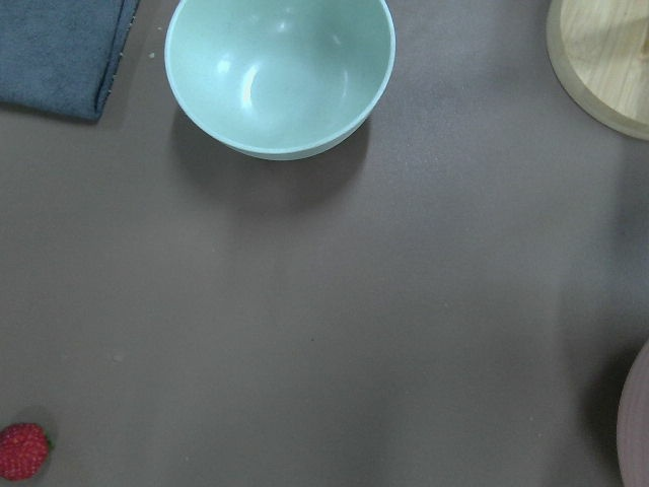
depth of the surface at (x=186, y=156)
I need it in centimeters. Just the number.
32.2
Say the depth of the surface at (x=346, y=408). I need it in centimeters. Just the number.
28.8
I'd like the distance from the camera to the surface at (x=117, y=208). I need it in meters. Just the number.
0.317
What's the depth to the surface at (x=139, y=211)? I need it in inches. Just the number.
12.4
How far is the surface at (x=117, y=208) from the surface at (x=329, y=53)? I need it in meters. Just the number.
0.178
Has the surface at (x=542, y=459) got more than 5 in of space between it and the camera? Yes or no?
Yes.
